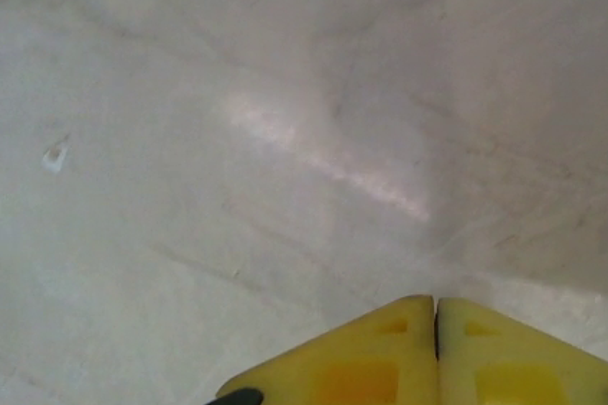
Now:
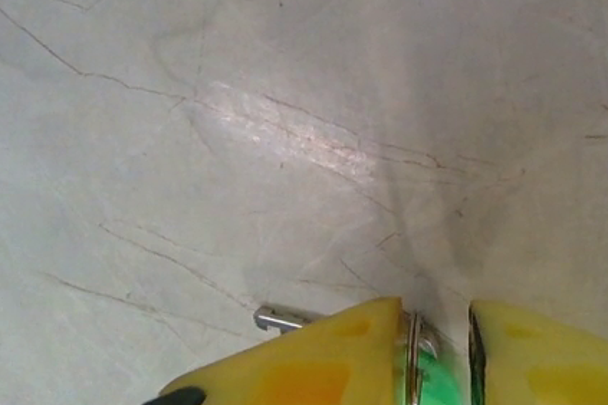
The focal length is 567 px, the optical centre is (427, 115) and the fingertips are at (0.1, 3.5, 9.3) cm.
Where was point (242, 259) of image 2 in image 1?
[359, 247]
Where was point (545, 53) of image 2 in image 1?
out of view
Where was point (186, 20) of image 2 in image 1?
[347, 22]
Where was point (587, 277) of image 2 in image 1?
out of view
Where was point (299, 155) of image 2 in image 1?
[435, 155]
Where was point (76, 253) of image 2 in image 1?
[193, 229]
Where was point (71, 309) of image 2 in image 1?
[176, 282]
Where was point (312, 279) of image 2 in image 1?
[425, 271]
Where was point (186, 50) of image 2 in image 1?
[341, 49]
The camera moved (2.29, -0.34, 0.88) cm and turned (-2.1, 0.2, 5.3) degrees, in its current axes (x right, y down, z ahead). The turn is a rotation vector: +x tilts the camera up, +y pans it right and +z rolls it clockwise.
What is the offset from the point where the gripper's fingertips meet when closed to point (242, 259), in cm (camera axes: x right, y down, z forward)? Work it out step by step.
Match in image 1: (359, 247)
Lens distortion: small
With the camera's turn undone = (359, 247) rotated by (2.1, -0.2, -5.3) degrees = (369, 231)
Parallax in x = 369 - 242 = 127 px
Pixels from centre = 369 - 427 = -58 px
Depth = (focal length * move right - pixels from centre * move ahead) / parallax = (567 * 2.29 - (-58) * 0.88) / 127 = (1298.43 - (-51.04)) / 127 = 1349.47 / 127 = 10.6 cm
Right of the camera = (x - centre x) * depth / focal length = (242 - 427) * 10.6 / 567 = -3.5 cm
Down from the camera = (y - centre y) * depth / focal length = (259 - 115) * 10.6 / 567 = 2.7 cm
From the fingertips = (right, down, depth) - fingertips = (-3.5, 2.7, 10.6) - (0.1, 3.5, 9.3) = (-3.6, -0.8, 1.3) cm
Would closing now pinch that exact spot? no
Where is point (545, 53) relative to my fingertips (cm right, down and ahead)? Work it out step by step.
Match in image 1: out of view, so can't triangulate
Depth: about 7.9 cm
Right of the camera = (x - centre x) * depth / focal length = (545 - 427) * 7.9 / 567 = 1.6 cm
Down from the camera = (y - centre y) * depth / focal length = (53 - 115) * 7.9 / 567 = -0.9 cm
From the fingertips = (right, down, depth) - fingertips = (1.6, -0.9, 7.9) - (0.1, 3.5, 9.3) = (1.5, -4.4, -1.4) cm
Would closing now pinch that exact spot? no
